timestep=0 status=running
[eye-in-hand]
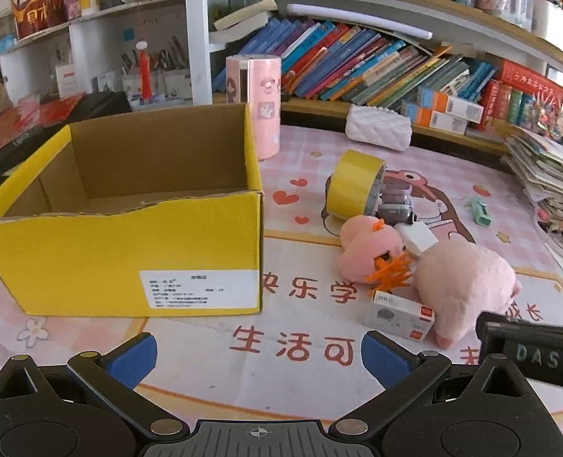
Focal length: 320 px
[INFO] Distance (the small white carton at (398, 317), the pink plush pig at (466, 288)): 0.06 m.
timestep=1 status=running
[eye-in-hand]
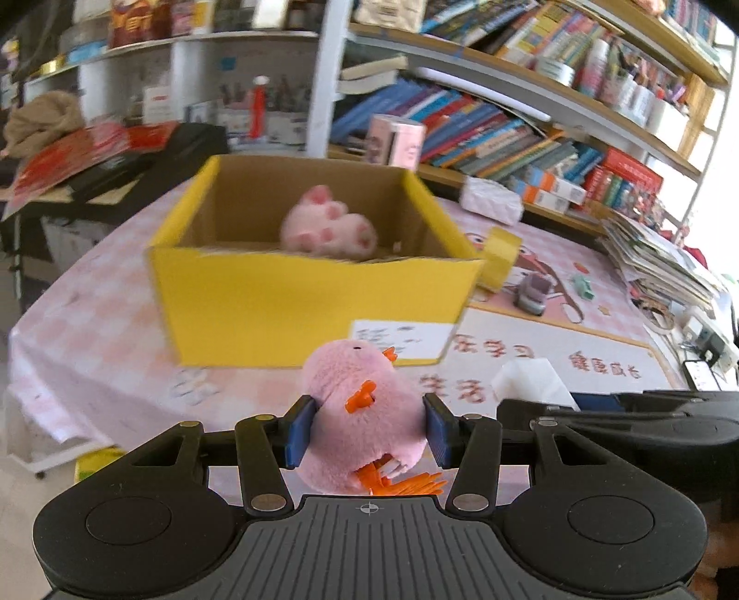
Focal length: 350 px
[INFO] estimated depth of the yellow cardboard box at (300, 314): 0.25 m.
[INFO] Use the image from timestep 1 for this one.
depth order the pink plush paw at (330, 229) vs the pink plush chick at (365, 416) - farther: The pink plush paw.
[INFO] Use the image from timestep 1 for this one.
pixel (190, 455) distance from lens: 0.07 m.
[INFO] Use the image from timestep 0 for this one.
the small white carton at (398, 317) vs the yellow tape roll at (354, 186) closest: The small white carton.
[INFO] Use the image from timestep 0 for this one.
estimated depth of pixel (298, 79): 0.66 m.
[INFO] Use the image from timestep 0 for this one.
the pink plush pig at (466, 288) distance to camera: 0.21 m.
